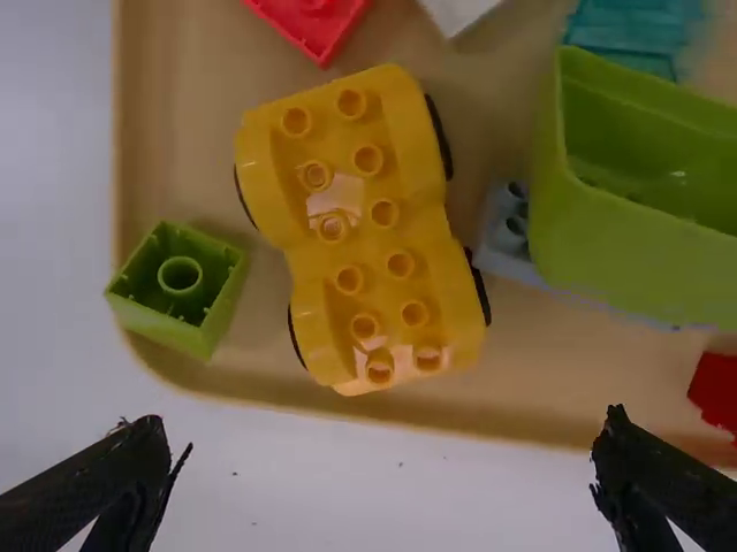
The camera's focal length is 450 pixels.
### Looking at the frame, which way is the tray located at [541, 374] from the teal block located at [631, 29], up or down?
down

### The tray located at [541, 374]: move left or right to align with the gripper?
left

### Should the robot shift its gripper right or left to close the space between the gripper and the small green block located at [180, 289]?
left

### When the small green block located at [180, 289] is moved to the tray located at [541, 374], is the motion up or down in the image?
down

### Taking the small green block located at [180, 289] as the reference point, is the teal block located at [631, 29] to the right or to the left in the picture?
right

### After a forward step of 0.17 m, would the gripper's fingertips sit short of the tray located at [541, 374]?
No

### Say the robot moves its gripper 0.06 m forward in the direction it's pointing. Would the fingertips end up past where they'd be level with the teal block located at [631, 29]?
No

